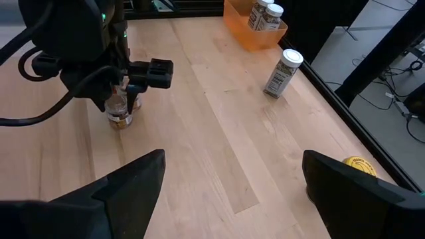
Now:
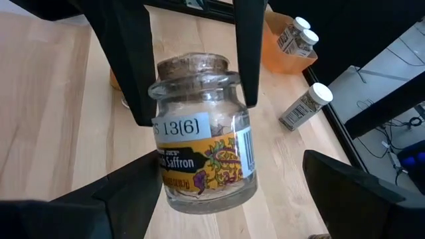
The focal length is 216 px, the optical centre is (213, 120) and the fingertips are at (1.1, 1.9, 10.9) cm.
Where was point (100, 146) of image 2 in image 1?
[112, 150]
